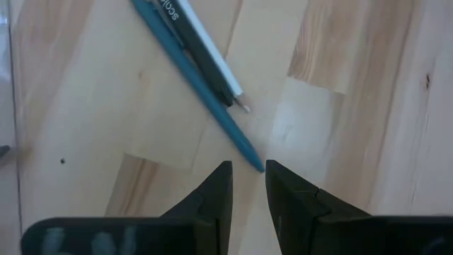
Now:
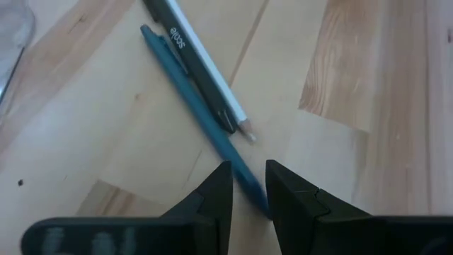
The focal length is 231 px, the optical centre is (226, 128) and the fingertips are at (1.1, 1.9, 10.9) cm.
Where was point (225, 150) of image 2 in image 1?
[225, 121]
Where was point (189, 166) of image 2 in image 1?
[196, 137]
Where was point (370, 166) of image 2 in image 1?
[342, 124]
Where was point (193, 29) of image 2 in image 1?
out of view
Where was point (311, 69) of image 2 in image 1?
[300, 34]
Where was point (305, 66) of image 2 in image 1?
[294, 31]
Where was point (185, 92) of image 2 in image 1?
[182, 66]
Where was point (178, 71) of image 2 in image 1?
[172, 43]
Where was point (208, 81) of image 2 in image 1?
[204, 56]
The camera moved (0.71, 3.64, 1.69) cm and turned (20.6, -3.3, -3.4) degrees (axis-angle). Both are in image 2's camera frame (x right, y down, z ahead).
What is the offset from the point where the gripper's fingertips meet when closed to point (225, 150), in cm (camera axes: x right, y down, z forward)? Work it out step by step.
In image 1: (225, 121)
Lens distortion: small
With the camera's turn undone = (225, 121) rotated by (-20.6, 3.3, 3.4) degrees = (237, 207)
Disparity in y = 207 - 150 = 57 px
Pixels from centre = 207 - 128 = 79 px
Depth = (focal length * move down - pixels from centre * move ahead) / disparity = (231 * 3.64 - 79 * 1.69) / 57 = (840.84 - 133.51) / 57 = 707.33 / 57 = 12.4 cm
Right of the camera = (x - centre x) * depth / focal length = (225 - 226) * 12.4 / 231 = -0.1 cm
Down from the camera = (y - centre y) * depth / focal length = (150 - 128) * 12.4 / 231 = 1.2 cm
From the fingertips = (right, down, depth) - fingertips = (-0.1, 1.2, 12.4) - (1.1, 1.9, 10.9) = (-1.2, -0.7, 1.5) cm
Between the fingers? no
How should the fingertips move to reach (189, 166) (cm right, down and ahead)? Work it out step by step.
In image 1: (196, 137)
Lens distortion: small
With the camera's turn undone = (196, 137) rotated by (-20.6, 3.3, 3.4) degrees = (205, 223)
Disparity in y = 223 - 166 = 57 px
Pixels from centre = 223 - 128 = 95 px
Depth = (focal length * move down - pixels from centre * move ahead) / disparity = (231 * 3.64 - 95 * 1.69) / 57 = (840.84 - 160.55) / 57 = 680.29 / 57 = 11.9 cm
Right of the camera = (x - centre x) * depth / focal length = (189 - 226) * 11.9 / 231 = -1.9 cm
Down from the camera = (y - centre y) * depth / focal length = (166 - 128) * 11.9 / 231 = 2.0 cm
From the fingertips = (right, down, depth) - fingertips = (-1.9, 2.0, 11.9) - (1.1, 1.9, 10.9) = (-3.0, 0.1, 1.0) cm
Between the fingers? maybe
